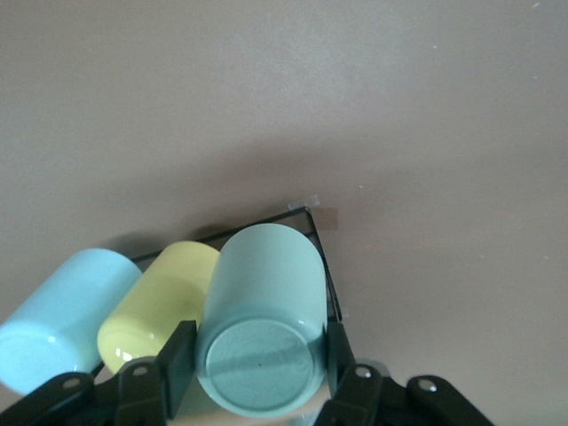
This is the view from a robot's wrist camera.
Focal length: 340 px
nearer the camera, the spot at pixel [380, 412] or the spot at pixel [429, 322] - The spot at pixel [380, 412].
the green cup at pixel [264, 328] distance from lens - 0.13 meters.
closer to camera (the spot at pixel [508, 324] vs the spot at pixel [524, 19]) - The spot at pixel [524, 19].
the spot at pixel [517, 377]-the spot at pixel [189, 36] closer to camera - The spot at pixel [189, 36].
sensor-to-spot at pixel [152, 360] distance - 0.12 meters.
the spot at pixel [524, 19] to the spot at pixel [152, 360] straight line - 0.38 meters.
